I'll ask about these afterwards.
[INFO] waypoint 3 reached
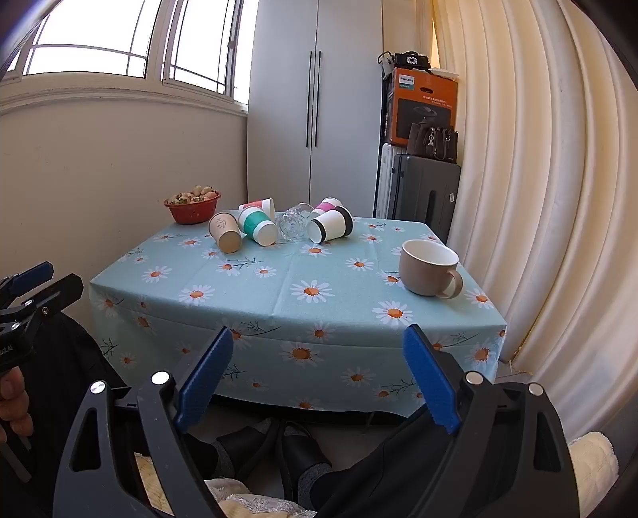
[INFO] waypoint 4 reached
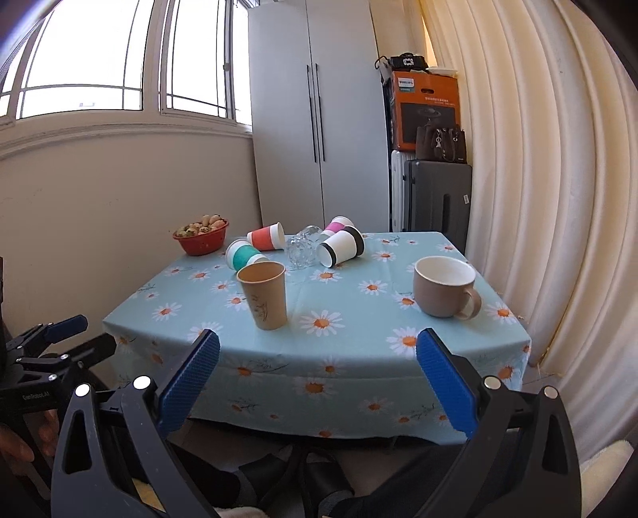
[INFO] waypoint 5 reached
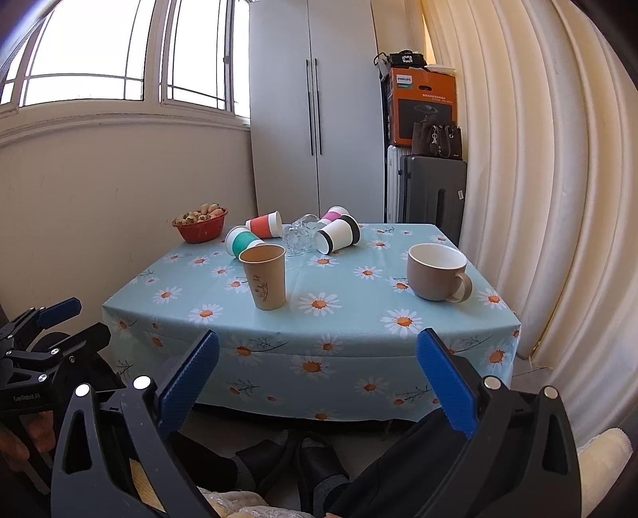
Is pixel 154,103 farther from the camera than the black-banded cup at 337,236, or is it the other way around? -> pixel 154,103
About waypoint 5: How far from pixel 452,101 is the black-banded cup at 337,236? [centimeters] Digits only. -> 142.6
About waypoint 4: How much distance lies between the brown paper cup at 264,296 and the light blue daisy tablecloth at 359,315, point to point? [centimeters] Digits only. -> 15.1
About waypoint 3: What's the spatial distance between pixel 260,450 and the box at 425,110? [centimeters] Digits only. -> 180.2
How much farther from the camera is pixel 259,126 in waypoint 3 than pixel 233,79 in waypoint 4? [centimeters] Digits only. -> 30.7
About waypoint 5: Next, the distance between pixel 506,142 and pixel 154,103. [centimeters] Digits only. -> 159.0
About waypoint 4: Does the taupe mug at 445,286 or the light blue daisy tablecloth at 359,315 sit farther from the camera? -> light blue daisy tablecloth
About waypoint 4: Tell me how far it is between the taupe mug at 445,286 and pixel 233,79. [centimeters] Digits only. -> 188.6
